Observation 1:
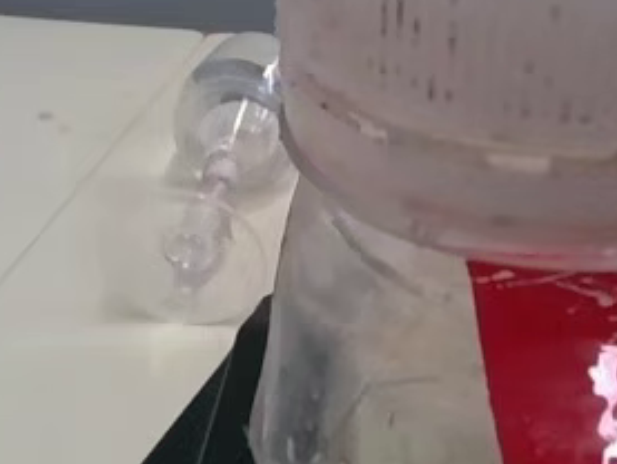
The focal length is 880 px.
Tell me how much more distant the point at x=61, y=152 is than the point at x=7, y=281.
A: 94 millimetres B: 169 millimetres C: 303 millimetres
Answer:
A
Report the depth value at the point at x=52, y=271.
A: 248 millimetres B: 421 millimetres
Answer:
B
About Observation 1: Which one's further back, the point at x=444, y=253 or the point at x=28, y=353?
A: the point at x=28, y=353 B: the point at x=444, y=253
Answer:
A
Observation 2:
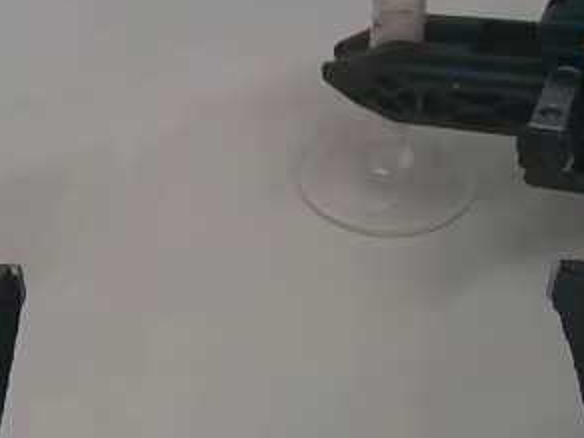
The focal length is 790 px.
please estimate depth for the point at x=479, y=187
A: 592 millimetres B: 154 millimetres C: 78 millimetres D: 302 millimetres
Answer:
D
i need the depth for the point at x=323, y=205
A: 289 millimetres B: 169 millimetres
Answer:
A
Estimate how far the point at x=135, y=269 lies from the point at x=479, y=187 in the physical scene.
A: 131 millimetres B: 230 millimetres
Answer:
A
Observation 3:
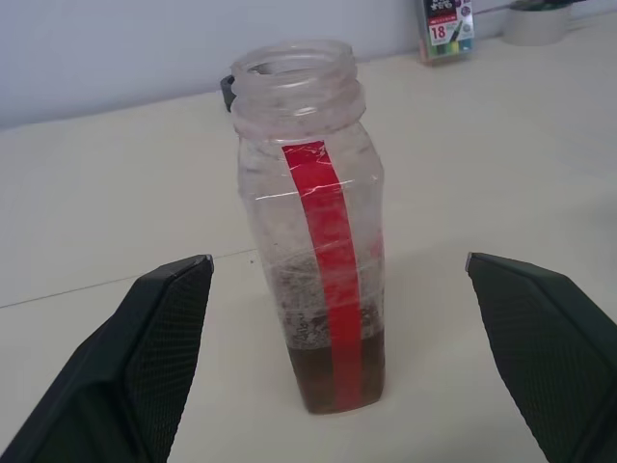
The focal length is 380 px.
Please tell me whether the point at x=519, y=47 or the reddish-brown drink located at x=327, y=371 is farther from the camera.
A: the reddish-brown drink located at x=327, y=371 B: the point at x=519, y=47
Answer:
B
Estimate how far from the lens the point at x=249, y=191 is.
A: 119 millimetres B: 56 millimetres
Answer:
A
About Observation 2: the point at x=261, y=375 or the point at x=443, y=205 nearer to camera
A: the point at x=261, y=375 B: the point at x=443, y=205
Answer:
A
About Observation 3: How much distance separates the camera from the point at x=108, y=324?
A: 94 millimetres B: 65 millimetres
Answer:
B
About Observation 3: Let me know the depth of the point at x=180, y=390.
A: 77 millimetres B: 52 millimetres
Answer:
A
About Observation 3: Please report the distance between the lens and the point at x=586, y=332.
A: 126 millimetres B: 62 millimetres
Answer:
B
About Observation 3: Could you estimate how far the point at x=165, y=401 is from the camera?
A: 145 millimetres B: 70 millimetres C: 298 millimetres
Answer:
B
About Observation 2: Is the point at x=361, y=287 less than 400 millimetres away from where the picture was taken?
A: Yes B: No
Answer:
A
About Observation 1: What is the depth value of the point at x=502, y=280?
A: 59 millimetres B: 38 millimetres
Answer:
A
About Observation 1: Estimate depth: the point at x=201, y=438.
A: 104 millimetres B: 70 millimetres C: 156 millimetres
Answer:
B
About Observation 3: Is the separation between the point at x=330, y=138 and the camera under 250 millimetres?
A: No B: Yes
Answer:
B
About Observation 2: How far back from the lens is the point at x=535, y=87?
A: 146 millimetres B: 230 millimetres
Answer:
B
